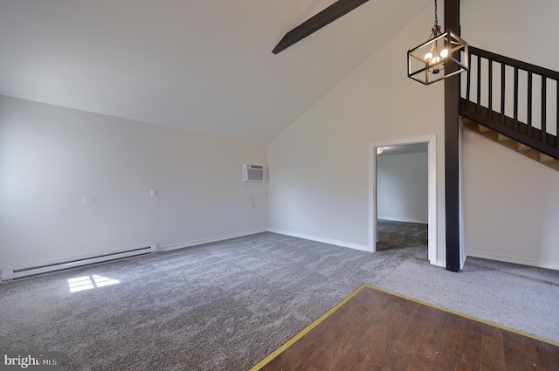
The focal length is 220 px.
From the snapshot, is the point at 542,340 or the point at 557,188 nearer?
the point at 542,340

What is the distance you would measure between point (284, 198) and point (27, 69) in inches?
186

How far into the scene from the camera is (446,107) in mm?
3217

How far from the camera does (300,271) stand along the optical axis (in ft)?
10.5

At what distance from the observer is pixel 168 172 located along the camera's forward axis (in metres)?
4.33

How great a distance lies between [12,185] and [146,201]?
1.61 metres

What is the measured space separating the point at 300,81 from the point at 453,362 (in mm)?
4359

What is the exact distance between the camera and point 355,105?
437 cm

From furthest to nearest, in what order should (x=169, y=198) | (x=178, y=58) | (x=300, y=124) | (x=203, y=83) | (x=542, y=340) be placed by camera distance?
(x=300, y=124) → (x=169, y=198) → (x=203, y=83) → (x=178, y=58) → (x=542, y=340)

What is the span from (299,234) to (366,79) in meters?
3.62

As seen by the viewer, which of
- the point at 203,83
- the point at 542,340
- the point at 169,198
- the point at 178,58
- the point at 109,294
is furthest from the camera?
the point at 169,198

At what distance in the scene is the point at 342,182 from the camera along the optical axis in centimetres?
451

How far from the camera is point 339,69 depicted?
14.0 feet

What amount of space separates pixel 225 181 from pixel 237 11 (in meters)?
3.31

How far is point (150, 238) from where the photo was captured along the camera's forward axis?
13.4 ft

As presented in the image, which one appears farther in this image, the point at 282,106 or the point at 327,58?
the point at 282,106

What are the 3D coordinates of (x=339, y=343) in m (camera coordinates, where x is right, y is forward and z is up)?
(0.48, 1.74, -1.26)

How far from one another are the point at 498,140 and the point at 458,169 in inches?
44.1

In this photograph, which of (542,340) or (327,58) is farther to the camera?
(327,58)

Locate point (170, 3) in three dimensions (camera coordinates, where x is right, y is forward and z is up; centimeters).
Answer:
(-121, 243, 203)

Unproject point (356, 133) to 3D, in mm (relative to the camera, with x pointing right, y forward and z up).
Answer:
(1535, 4324, 1041)

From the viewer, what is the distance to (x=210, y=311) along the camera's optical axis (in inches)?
87.4

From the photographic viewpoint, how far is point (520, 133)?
8.83 feet
